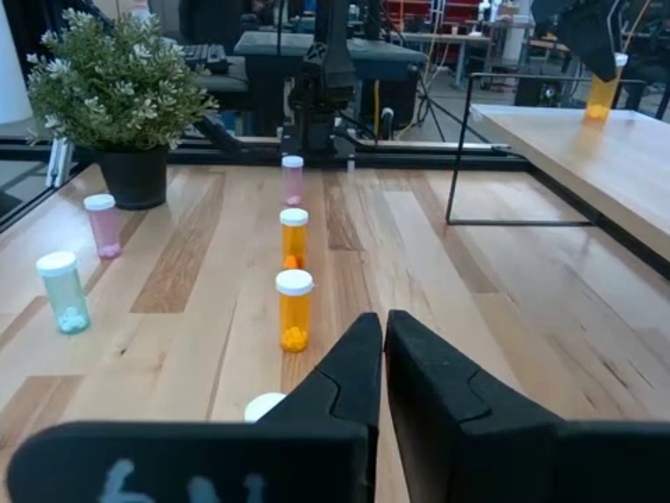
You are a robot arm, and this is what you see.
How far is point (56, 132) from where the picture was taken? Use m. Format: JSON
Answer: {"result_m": 0.491}
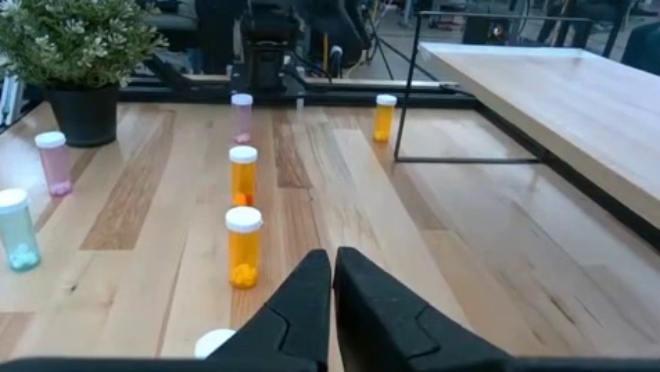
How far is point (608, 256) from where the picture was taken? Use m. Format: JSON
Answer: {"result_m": 0.439}
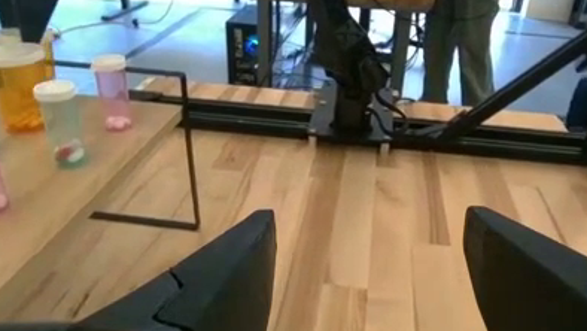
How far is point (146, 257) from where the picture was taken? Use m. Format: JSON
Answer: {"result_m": 0.507}
